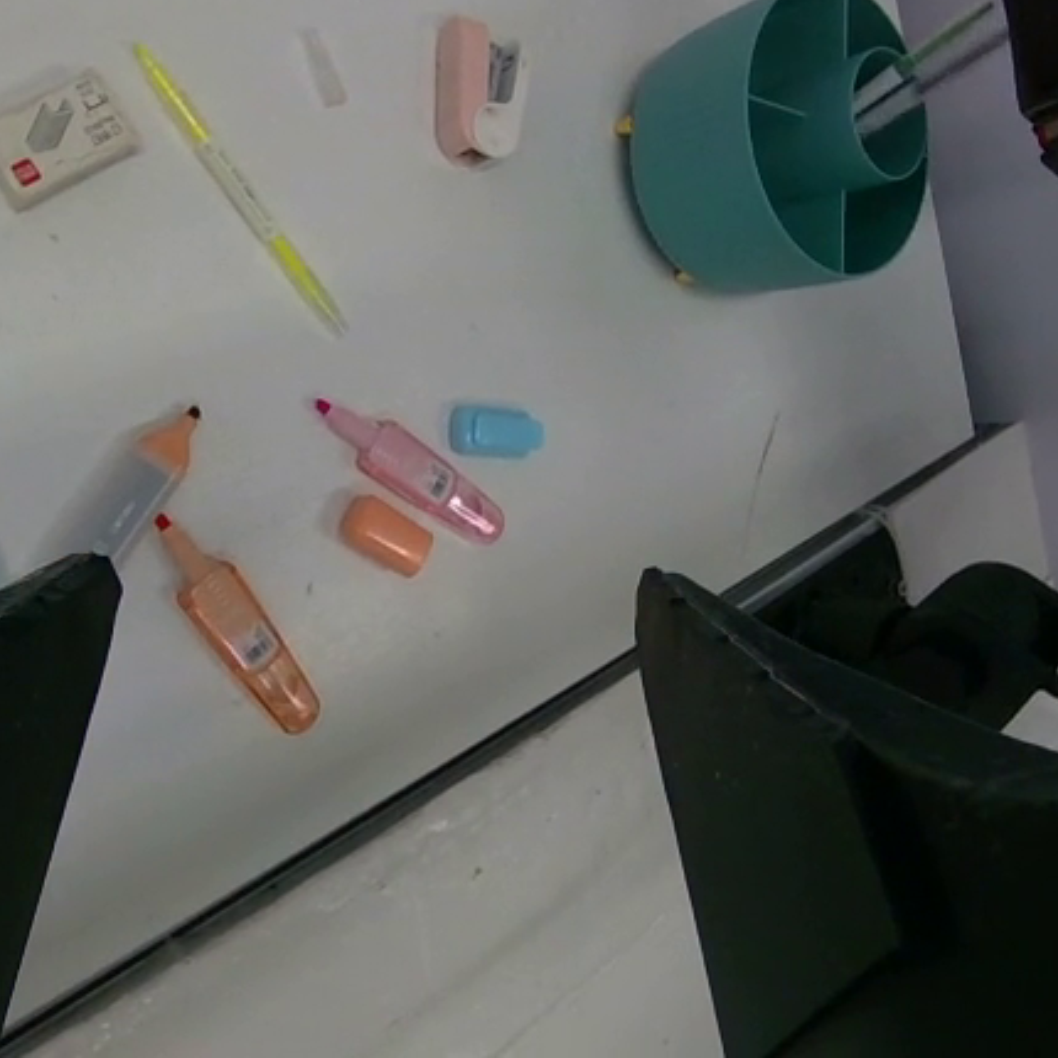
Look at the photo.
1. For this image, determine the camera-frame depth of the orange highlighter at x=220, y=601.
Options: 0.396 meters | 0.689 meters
0.396 meters
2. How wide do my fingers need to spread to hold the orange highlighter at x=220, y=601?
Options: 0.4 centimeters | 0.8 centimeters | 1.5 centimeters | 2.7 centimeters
2.7 centimeters
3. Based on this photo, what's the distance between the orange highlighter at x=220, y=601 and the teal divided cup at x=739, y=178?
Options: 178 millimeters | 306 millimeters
306 millimeters
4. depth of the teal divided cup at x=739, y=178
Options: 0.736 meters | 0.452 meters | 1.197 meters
0.452 meters
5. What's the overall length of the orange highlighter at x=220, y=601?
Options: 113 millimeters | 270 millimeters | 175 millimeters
113 millimeters
